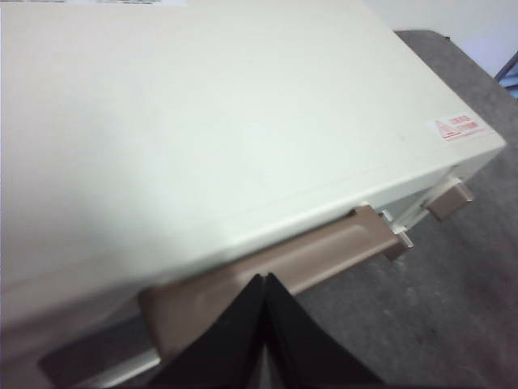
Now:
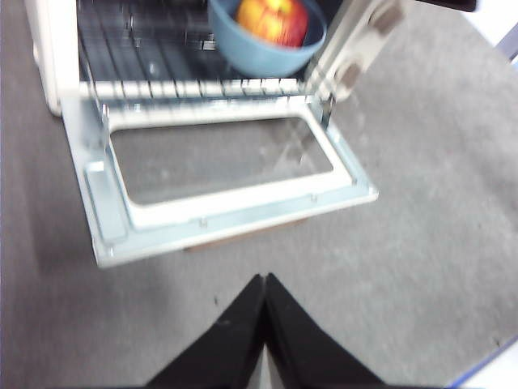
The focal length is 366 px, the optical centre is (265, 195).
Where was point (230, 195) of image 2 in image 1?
out of view
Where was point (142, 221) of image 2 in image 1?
out of view
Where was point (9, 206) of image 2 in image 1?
out of view
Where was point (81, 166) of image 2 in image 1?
out of view
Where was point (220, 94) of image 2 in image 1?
hidden
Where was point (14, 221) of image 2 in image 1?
out of view
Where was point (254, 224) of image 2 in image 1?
out of view
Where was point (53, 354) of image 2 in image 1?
out of view
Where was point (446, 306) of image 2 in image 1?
out of view
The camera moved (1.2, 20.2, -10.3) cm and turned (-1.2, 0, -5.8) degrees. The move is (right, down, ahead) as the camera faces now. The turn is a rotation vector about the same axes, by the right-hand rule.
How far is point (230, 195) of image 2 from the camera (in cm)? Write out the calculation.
Same point in image 1: out of view, so can't triangulate
Depth by eye ≈ 34.3 cm
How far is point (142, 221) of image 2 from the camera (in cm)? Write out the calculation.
Same point in image 1: out of view, so can't triangulate
Depth by eye ≈ 29.8 cm
